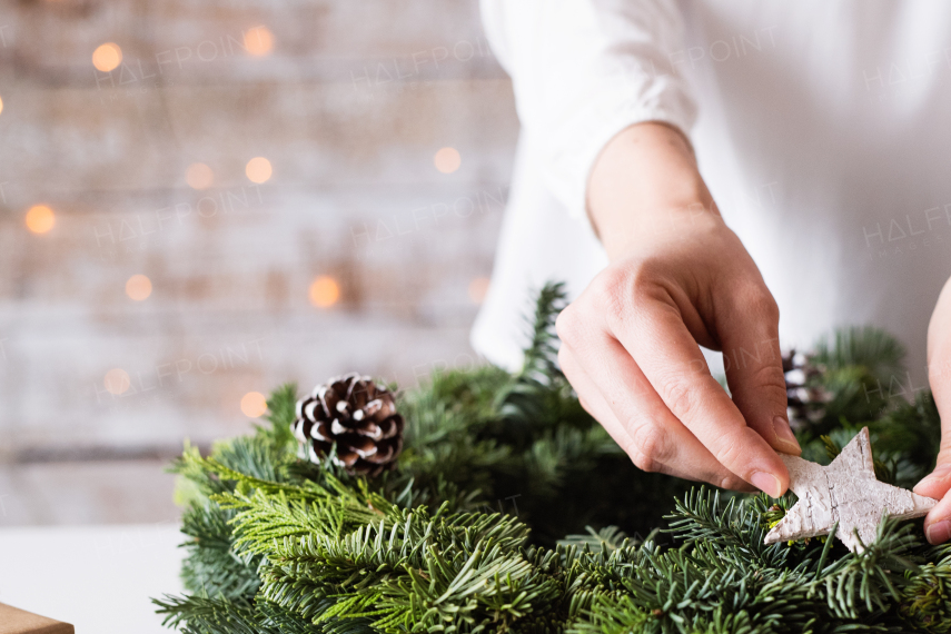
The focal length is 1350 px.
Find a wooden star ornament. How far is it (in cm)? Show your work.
Position in the image: (843, 497)
Endpoints: (768, 532), (933, 497)
Size in pixels = sqrt((933 - 768)**2 + (532 - 497)**2) = 169 px
Actual size ~ 6.2 cm
Depth = focal length * actual size / size in pixels = 1350 * 6.2 / 169 = 49.5 cm
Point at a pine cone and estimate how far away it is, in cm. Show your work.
Position in the image: (350, 424)
Endpoints: (298, 405), (400, 441)
Size in pixels = sqrt((400 - 298)**2 + (441 - 405)**2) = 108 px
Actual size ~ 4.8 cm
Depth = focal length * actual size / size in pixels = 1350 * 4.8 / 108 = 60.0 cm
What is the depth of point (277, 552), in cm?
50.3
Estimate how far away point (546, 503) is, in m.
0.682
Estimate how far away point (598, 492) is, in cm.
69.7
